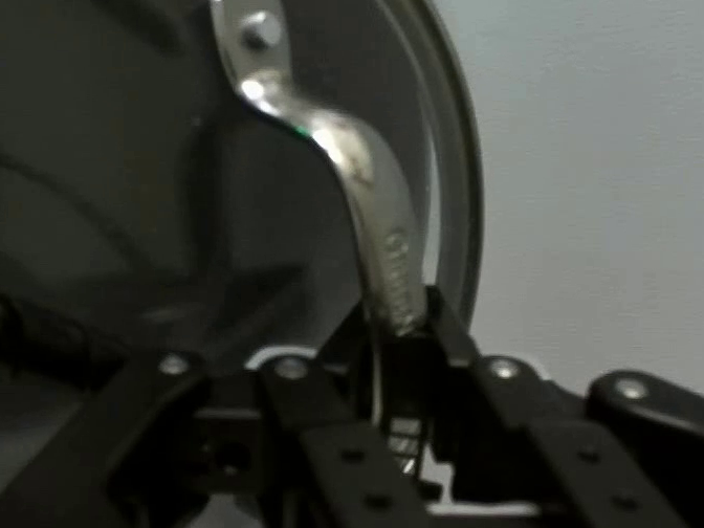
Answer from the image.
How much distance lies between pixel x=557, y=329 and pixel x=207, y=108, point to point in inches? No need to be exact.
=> It's about 10 in.
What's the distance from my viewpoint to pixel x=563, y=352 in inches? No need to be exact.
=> Maybe 15 in.
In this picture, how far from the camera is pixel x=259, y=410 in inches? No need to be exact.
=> That's 5 in.
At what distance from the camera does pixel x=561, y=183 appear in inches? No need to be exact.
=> About 15 in from the camera.
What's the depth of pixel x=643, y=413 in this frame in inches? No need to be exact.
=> 5 in.
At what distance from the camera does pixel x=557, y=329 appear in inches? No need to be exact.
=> About 15 in from the camera.
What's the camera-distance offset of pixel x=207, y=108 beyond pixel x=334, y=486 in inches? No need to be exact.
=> My estimate is 3 in.
